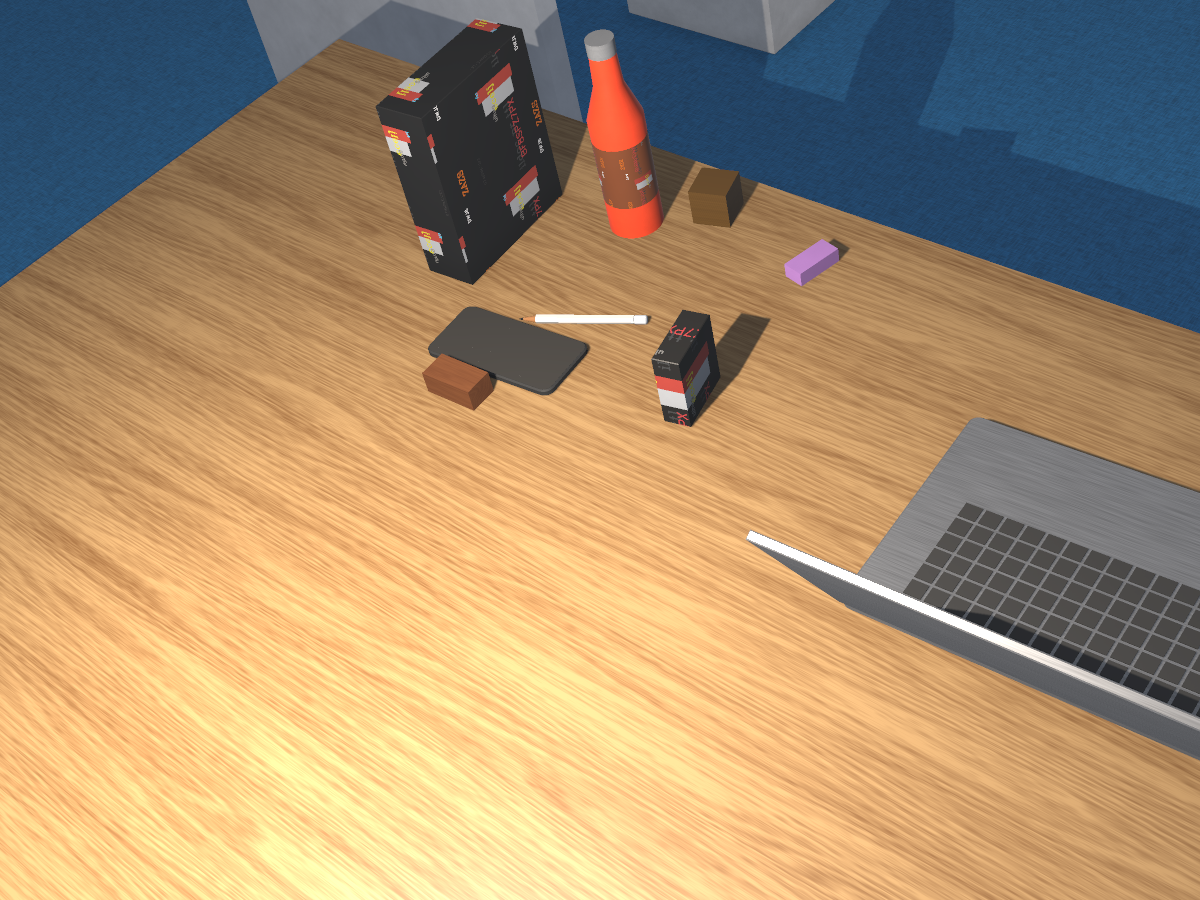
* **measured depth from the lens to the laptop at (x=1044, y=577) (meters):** 1.32
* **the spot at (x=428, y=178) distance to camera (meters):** 1.65
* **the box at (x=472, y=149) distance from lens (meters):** 1.67
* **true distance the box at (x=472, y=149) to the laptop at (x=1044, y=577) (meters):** 0.73
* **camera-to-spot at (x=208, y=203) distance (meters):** 1.94
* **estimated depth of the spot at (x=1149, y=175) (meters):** 2.60
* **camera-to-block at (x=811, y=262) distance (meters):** 1.64
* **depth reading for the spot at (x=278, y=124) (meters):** 2.03
